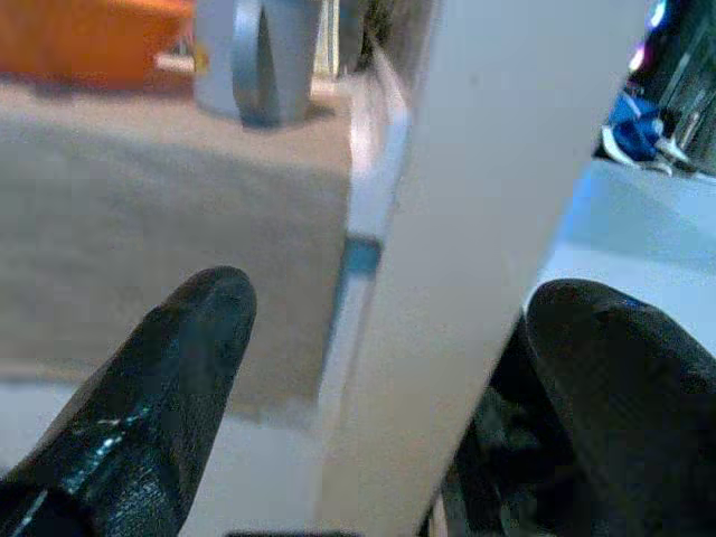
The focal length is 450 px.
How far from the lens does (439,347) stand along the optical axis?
11.43 inches

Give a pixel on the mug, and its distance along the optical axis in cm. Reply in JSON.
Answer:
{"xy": [263, 57], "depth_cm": 25.9}

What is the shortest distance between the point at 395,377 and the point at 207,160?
180mm

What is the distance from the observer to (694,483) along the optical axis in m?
0.060

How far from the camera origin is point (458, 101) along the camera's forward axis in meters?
0.216

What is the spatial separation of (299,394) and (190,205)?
15.5cm

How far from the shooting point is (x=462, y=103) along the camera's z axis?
21.6cm

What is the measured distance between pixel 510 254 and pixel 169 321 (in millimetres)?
218

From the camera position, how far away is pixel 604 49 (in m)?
0.202

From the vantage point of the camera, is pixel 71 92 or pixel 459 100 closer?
pixel 459 100

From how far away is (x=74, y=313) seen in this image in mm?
288

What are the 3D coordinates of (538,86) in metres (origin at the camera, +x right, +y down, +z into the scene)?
(0.084, -0.082, 0.211)

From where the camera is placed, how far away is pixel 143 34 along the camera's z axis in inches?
10.70

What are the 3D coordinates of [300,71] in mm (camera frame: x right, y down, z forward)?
(-36, -117, 276)

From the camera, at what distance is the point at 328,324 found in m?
0.286

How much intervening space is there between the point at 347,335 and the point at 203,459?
0.720ft

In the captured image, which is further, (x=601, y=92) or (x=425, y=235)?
(x=425, y=235)

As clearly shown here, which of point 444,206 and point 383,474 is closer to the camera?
point 444,206
